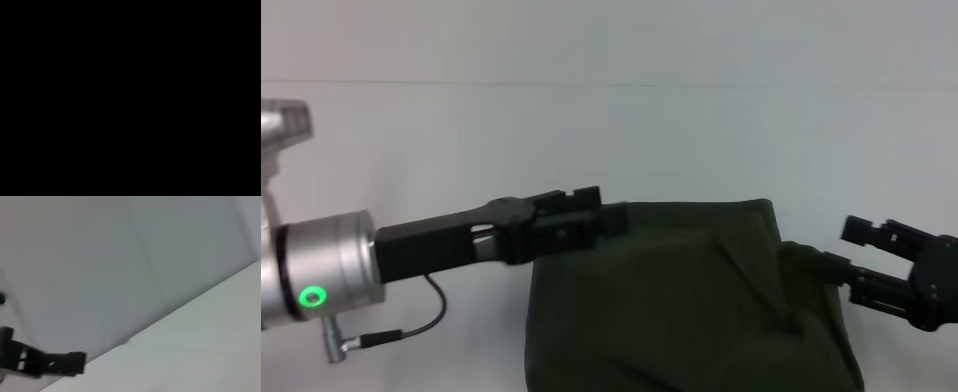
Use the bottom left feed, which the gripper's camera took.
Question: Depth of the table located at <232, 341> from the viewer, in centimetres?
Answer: 73.3 cm.

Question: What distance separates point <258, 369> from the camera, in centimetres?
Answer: 59.0 cm.

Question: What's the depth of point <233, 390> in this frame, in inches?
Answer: 22.0 in.

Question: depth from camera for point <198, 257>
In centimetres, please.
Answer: 117.8 cm.

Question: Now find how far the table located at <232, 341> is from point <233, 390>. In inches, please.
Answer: 7.3 in.

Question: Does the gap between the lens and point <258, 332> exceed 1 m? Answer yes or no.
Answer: No.

